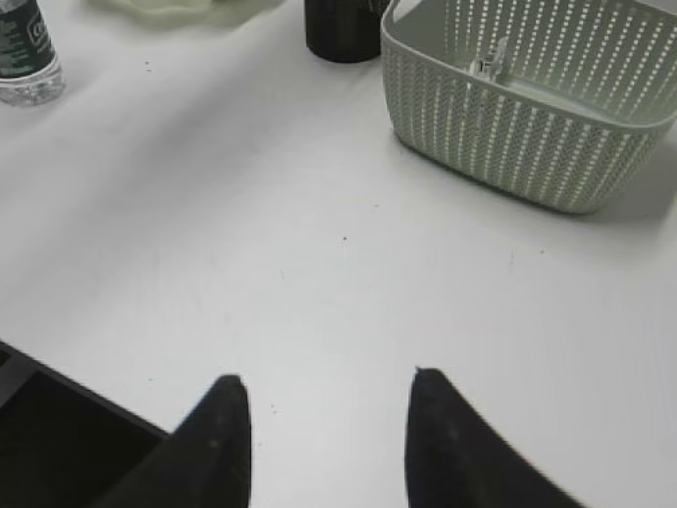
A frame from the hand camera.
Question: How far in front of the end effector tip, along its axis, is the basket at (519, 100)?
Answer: 12.0 inches

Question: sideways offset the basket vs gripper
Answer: Right: 4.6 inches

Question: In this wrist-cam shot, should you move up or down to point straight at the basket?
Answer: Up

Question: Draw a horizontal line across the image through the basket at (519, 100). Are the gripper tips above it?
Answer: No

